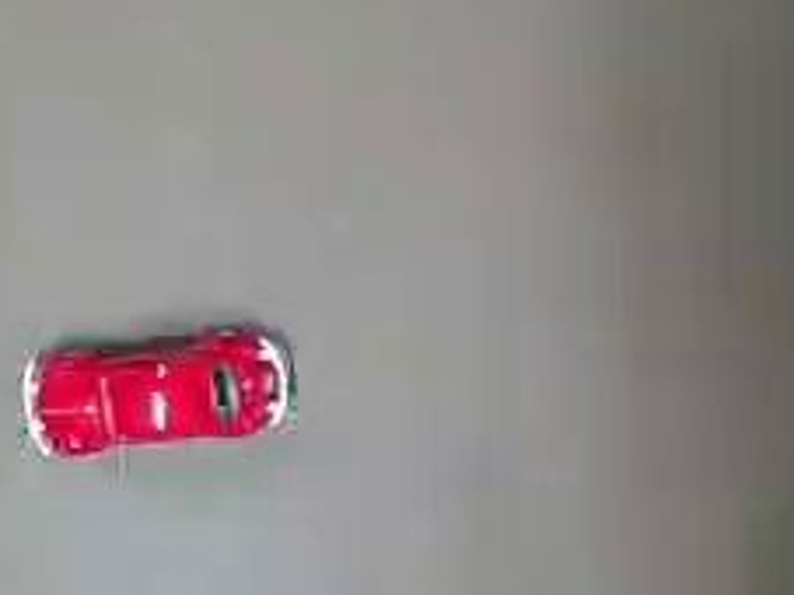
Question: I'd like the distance from the camera to the red toy car at column 218, row 383. In mm, please. Return JSON.
Answer: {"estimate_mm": 589}

Question: I'd like to know the width of the red toy car at column 218, row 383. In mm, please. Return JSON.
Answer: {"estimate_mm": 43}

Question: How much length does the red toy car at column 218, row 383 have? In mm, please. Return JSON.
Answer: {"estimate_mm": 117}

